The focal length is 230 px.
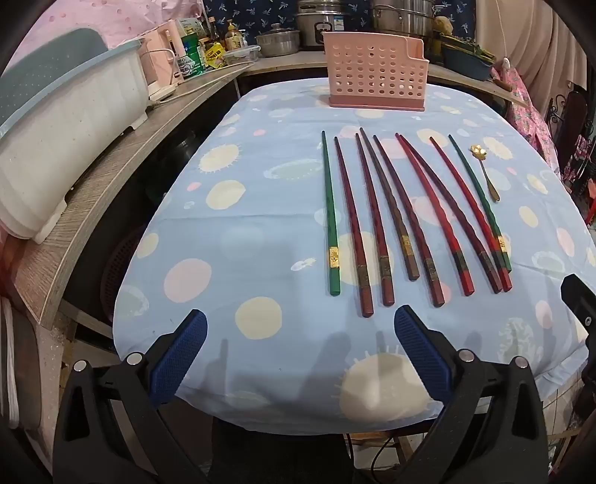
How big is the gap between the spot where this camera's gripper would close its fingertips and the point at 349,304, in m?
0.045

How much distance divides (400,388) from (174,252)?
22.7cm

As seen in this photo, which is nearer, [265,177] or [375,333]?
[375,333]

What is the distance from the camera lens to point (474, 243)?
6.44 inches

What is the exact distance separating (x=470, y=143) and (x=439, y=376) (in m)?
0.354

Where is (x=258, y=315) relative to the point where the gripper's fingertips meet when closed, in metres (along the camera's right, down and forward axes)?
(-0.029, 0.019, 0.027)

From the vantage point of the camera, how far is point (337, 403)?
0.116 meters

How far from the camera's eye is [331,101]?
35.8 centimetres

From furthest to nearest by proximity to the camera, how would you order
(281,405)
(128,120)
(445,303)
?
(128,120) > (445,303) > (281,405)

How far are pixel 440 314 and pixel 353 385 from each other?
80mm

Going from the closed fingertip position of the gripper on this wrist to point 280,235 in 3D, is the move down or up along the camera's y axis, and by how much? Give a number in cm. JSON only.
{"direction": "up", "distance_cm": 4.0}

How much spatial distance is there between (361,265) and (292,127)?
250 mm

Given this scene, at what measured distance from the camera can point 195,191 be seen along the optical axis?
0.259 metres

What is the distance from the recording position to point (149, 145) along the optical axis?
0.841 feet

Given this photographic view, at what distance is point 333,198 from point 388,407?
0.185 m

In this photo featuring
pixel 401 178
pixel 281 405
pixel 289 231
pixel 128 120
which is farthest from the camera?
pixel 128 120

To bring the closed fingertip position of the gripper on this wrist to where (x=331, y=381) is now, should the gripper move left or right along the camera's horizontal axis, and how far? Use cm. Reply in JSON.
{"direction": "right", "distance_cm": 2.1}

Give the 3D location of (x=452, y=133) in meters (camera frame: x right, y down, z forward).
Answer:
(0.246, -0.172, 0.276)

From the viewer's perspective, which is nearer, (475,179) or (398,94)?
(475,179)

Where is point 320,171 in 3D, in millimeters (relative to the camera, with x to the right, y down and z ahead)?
(25, -78, 246)

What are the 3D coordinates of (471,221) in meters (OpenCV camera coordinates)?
(0.172, -0.020, 0.180)

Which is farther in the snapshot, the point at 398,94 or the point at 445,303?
the point at 398,94

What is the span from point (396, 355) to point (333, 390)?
0.155 ft

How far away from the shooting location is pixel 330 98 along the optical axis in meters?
0.354

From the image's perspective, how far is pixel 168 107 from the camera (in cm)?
35.7

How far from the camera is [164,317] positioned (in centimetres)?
16.3

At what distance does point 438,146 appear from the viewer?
25.7cm
